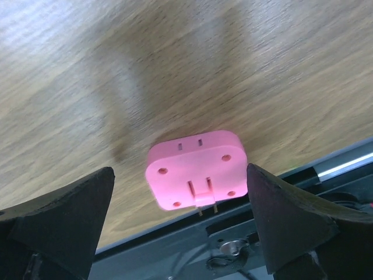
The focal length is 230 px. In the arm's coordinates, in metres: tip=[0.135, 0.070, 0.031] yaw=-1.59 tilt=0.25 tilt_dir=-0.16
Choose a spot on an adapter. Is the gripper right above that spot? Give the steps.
Adapter: pixel (195, 169)
Where the gripper would land: (179, 171)
Error right in the picture ≈ 0.010 m
Error up in the picture ≈ 0.005 m
Picture right, in the arm's axes = (cos(yaw), sin(yaw)) = (cos(-1.59), sin(-1.59)) = (-0.019, -1.000)
Picture up, in the arm's axes = (-sin(yaw), cos(yaw)) = (1.000, -0.019)
Move = error right × picture right + error up × picture up = 0.010 × (-0.019, -1.000) + 0.005 × (1.000, -0.019) = (0.005, -0.010) m
Target = tip + move = (0.135, 0.070) + (0.005, -0.010) = (0.140, 0.060) m
Distance to move = √(0.005² + (-0.010)²) = 0.011 m
Lined up (within 0.02 m)? 0.011 < 0.02, so yes
